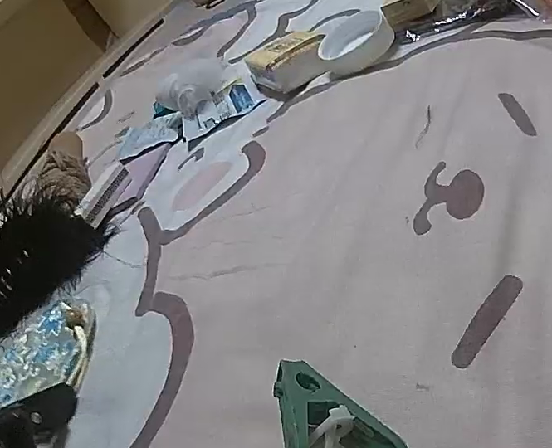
depth of pixel (290, 312)
Give it in m. -> 0.19
Need depth of pixel (456, 164) from the camera. Give it in m. -> 0.19
Say whether pixel (442, 297) is located less than 0.06m from the camera that shot this. -> nope
hey which is further back, pixel (75, 376) or pixel (273, 51) -> pixel (273, 51)
Between pixel (383, 59) and pixel (405, 276), which is nearer the lens? -> pixel (405, 276)
So how far is pixel (442, 297) from pixel (456, 164)? Give it in m. -> 0.07
